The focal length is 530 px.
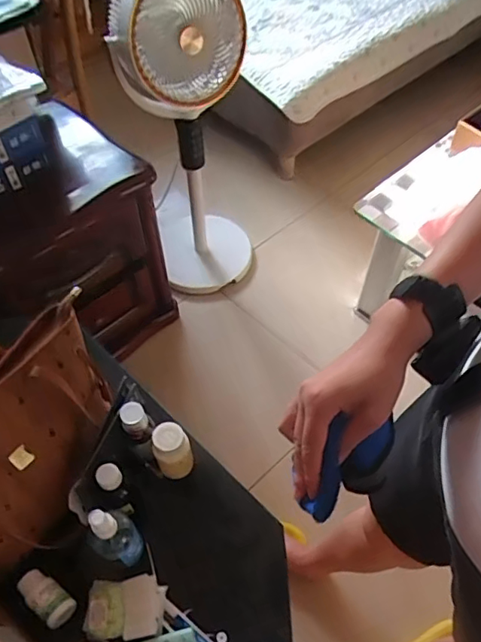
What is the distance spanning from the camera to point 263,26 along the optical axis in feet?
5.955

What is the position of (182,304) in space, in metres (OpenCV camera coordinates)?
(-0.169, -0.041, 1.595)

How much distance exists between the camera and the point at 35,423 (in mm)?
649

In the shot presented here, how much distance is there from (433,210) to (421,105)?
99.0cm

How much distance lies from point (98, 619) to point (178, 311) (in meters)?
1.049

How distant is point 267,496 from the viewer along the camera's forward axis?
1.226 meters

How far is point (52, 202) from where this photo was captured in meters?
1.162

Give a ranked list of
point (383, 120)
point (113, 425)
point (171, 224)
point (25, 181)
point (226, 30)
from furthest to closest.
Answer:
point (383, 120), point (171, 224), point (226, 30), point (25, 181), point (113, 425)

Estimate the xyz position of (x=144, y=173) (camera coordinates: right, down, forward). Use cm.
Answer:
(-20.3, -30.8, 119.4)

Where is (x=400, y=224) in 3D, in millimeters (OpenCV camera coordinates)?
(377, -219, 1269)

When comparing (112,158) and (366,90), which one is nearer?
(112,158)

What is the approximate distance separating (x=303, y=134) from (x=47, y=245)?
0.964m

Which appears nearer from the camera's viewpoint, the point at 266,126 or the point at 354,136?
the point at 266,126

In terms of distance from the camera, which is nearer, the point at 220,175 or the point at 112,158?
the point at 112,158

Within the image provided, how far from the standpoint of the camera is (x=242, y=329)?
1762 millimetres

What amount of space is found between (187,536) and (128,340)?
0.822m

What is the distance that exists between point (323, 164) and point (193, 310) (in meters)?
0.682

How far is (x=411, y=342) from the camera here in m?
0.427

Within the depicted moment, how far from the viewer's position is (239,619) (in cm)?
65.3

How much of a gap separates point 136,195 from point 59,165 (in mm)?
169

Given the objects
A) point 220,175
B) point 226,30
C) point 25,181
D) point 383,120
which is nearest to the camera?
point 25,181

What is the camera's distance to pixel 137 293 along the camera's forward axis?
141.0 centimetres

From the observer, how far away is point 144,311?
4.786 ft
